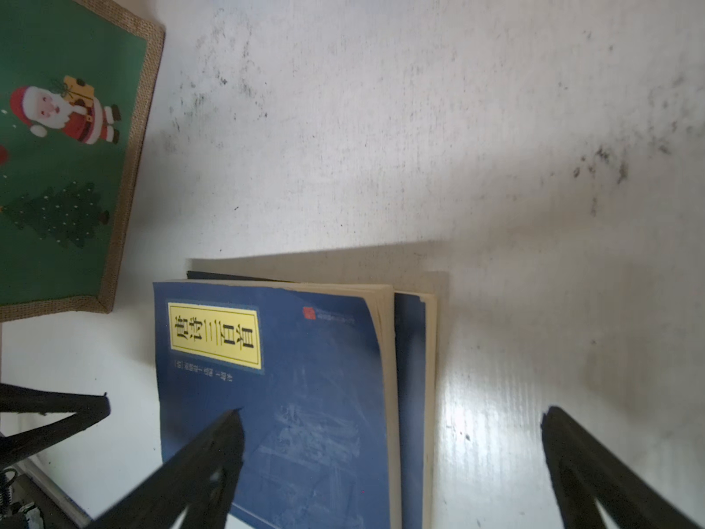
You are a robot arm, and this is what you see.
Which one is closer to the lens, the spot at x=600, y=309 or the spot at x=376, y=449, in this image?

The spot at x=600, y=309

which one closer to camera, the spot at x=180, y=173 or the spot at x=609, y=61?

The spot at x=609, y=61

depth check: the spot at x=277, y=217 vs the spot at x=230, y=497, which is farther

The spot at x=277, y=217

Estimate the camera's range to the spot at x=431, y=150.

13.8 cm

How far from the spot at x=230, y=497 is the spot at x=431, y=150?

14.7 cm

